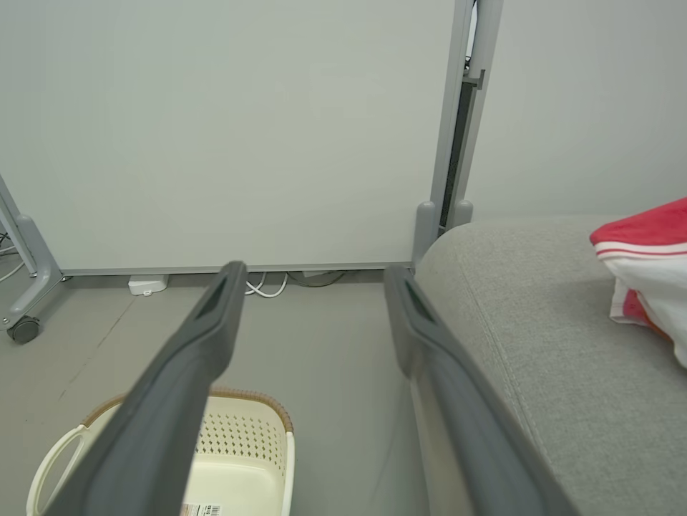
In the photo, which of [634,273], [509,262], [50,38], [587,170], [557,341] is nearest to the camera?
[634,273]

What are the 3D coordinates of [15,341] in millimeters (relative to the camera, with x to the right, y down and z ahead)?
(-775, 198, 745)

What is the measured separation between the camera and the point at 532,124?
2.262ft

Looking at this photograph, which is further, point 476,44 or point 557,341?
point 476,44

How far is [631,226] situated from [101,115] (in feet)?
2.740

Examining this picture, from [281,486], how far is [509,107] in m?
0.751

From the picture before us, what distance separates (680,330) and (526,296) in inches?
4.62

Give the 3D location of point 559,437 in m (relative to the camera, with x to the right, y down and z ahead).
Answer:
(0.148, 0.123, 0.244)

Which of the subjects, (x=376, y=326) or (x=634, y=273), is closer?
(x=634, y=273)

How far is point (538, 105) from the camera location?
669 millimetres

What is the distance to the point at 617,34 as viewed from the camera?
0.599m

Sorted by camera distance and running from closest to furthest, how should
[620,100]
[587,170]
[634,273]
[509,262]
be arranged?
[634,273] → [509,262] → [620,100] → [587,170]

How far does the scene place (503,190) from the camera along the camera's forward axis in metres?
0.770

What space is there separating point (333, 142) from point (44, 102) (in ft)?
1.899

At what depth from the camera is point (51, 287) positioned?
32.47 inches

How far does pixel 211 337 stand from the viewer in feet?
0.251

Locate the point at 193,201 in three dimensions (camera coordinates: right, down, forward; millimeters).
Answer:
(-338, -126, 757)

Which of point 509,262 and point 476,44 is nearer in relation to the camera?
point 509,262

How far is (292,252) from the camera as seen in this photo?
846 mm

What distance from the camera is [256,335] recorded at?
2.541ft

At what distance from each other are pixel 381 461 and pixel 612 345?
0.401 metres

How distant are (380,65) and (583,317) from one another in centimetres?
52.3

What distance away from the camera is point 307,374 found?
0.692 m
